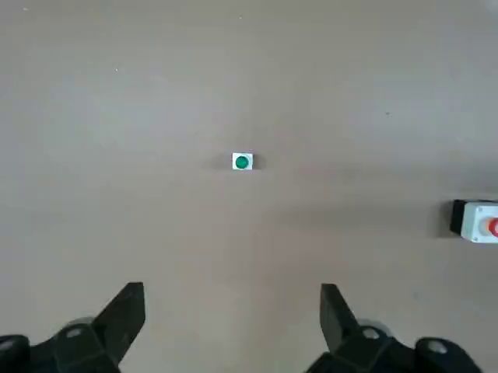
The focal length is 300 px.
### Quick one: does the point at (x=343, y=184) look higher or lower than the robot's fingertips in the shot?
Higher

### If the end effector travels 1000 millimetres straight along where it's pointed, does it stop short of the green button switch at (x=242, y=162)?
No

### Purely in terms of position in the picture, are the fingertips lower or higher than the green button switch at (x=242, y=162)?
Lower

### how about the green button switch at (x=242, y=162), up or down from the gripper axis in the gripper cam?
Up

